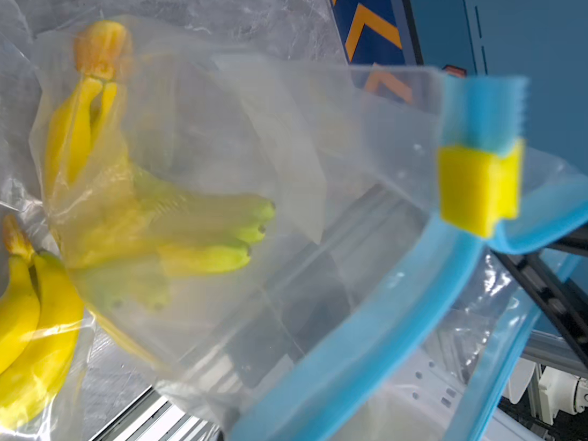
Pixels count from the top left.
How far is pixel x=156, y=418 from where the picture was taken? Looks like 38.5 cm.
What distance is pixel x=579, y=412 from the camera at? Looks like 111.6 cm.
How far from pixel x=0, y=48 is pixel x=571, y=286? Roughly 40.0 cm in a straight line.
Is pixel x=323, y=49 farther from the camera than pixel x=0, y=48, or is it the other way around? Looks like pixel x=323, y=49.
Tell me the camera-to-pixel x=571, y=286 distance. 15.4 cm from the camera.
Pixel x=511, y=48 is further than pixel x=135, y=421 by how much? Something like 10.1 cm.
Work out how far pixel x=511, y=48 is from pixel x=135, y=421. Straight line: 59.0 cm.
